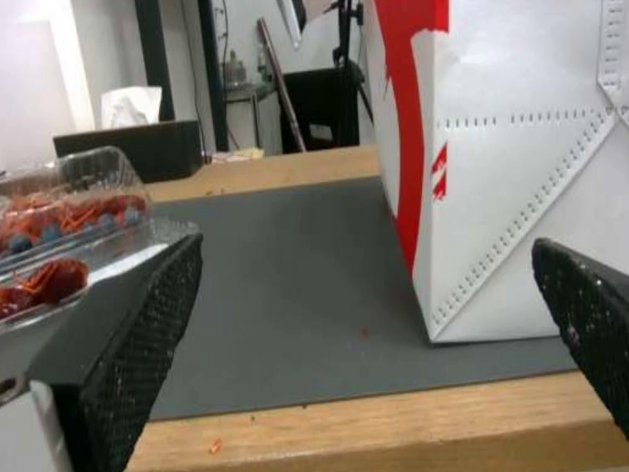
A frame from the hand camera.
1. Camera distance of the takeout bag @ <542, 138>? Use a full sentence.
The takeout bag @ <542, 138> sits 19.3 cm from the camera.
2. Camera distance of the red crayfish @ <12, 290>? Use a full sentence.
The red crayfish @ <12, 290> sits 33.0 cm from the camera.
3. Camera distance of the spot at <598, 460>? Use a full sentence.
The spot at <598, 460> sits 17.6 cm from the camera.
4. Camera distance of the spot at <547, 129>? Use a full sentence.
The spot at <547, 129> sits 19.2 cm from the camera.
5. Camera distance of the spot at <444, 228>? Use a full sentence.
The spot at <444, 228> sits 21.0 cm from the camera.
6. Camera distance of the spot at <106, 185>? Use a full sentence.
The spot at <106, 185> sits 50.6 cm from the camera.
